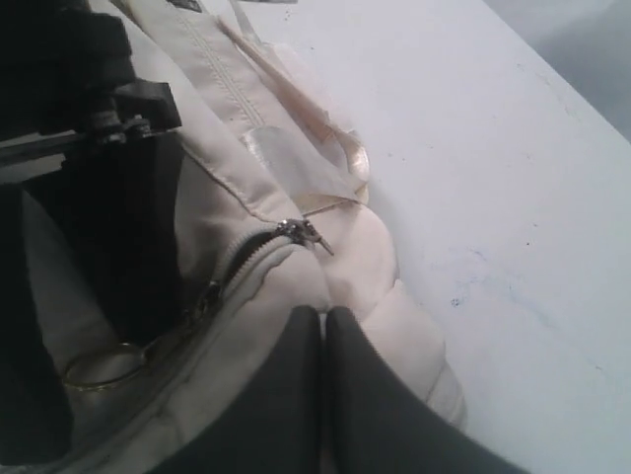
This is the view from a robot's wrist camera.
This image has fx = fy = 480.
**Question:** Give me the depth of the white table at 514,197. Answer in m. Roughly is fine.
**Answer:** 0.46 meters

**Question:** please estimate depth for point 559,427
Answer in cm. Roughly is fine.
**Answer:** 36 centimeters

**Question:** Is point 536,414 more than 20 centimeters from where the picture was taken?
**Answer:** yes

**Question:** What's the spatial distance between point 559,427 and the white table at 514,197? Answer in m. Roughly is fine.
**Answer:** 0.20 meters

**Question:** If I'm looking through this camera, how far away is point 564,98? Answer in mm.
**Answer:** 545 millimeters

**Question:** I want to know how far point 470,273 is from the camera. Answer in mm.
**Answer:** 405 millimeters

